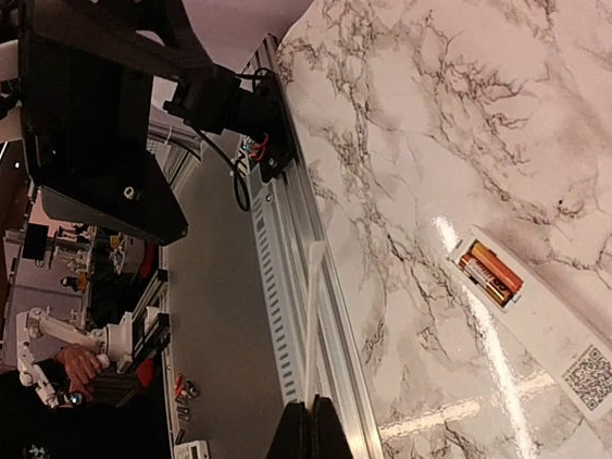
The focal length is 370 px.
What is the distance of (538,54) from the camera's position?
0.733 feet

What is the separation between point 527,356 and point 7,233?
13.143 feet

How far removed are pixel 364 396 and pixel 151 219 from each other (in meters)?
0.242

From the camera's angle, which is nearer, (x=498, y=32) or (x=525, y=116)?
(x=525, y=116)

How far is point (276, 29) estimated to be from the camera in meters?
0.622

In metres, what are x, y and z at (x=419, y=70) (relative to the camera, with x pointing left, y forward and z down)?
(-0.108, 0.323, -0.150)

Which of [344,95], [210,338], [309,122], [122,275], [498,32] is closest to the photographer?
[498,32]

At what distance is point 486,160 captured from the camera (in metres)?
0.253

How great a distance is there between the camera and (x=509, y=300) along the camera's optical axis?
0.666 ft

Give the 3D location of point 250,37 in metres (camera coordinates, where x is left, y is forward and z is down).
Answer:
(0.102, 0.630, -0.356)

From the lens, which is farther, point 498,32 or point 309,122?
point 309,122

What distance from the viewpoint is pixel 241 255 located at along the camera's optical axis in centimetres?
53.2

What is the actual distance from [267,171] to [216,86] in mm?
131

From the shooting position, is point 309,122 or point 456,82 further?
point 309,122

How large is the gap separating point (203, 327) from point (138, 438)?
56.3 cm

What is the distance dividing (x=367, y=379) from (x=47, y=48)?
12.56 inches

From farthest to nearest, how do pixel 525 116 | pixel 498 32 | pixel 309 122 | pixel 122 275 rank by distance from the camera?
pixel 122 275
pixel 309 122
pixel 498 32
pixel 525 116

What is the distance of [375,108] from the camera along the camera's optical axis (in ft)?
1.188

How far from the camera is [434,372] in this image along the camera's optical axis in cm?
25.4

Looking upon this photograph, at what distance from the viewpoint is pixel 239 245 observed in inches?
21.32

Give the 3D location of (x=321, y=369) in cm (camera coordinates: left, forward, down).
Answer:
(-1.5, 35.3, 13.8)

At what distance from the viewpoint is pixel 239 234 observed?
1.800 feet

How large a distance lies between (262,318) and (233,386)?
0.121 m
